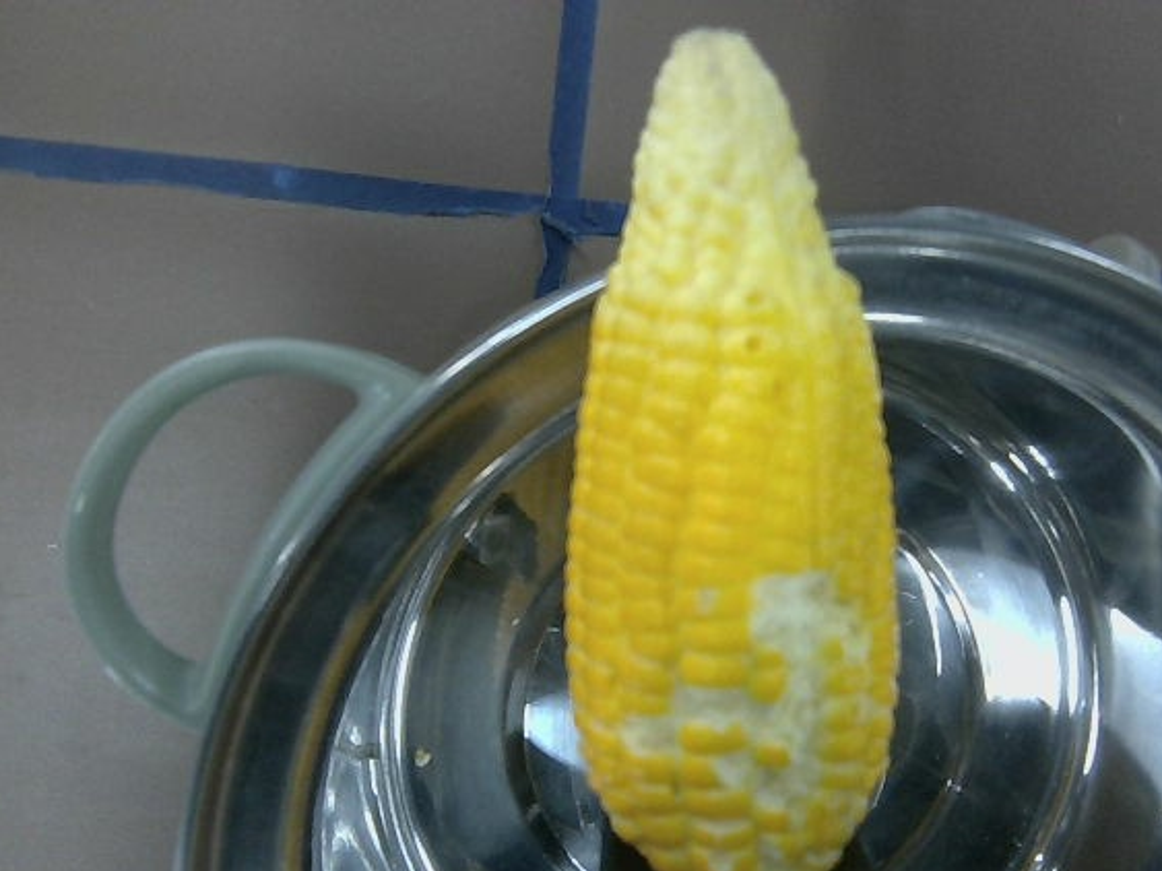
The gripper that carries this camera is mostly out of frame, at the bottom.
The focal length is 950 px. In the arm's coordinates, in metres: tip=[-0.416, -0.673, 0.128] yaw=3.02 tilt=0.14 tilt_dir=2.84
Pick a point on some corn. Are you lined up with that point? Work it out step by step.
Corn: pixel (731, 597)
Spot straight below the gripper: (721, 841)
Offset right in the picture ≈ -0.005 m
Offset up in the picture ≈ 0.049 m
Picture right, in the arm's axes = (cos(yaw), sin(yaw)) = (cos(3.02), sin(3.02)) = (-0.993, 0.121)
Picture up, in the arm's axes = (-sin(yaw), cos(yaw)) = (-0.121, -0.993)
Move = offset right × picture right + offset up × picture up = -0.005 × (-0.993, 0.121) + 0.049 × (-0.121, -0.993) = (-0.001, -0.049) m
Target = tip + move = (-0.416, -0.673) + (-0.001, -0.049) = (-0.417, -0.722) m
Distance to move = √((-0.001)² + (-0.049)²) = 0.049 m
Lined up (within 0.02 m)? 0.049 ≥ 0.02, so no
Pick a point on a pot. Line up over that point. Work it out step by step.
Pot: pixel (1099, 448)
Spot straight below the gripper: (721, 841)
Offset right in the picture ≈ 0.086 m
Offset up in the picture ≈ 0.062 m
Picture right, in the arm's axes = (cos(yaw), sin(yaw)) = (cos(3.02), sin(3.02)) = (-0.993, 0.121)
Picture up, in the arm's axes = (-sin(yaw), cos(yaw)) = (-0.121, -0.993)
Move = offset right × picture right + offset up × picture up = 0.086 × (-0.993, 0.121) + 0.062 × (-0.121, -0.993) = (-0.093, -0.051) m
Target = tip + move = (-0.416, -0.673) + (-0.093, -0.051) = (-0.509, -0.724) m
Distance to move = √((-0.093)² + (-0.051)²) = 0.106 m
Lined up to begin with (within 0.02 m)? 0.106 ≥ 0.02, so no
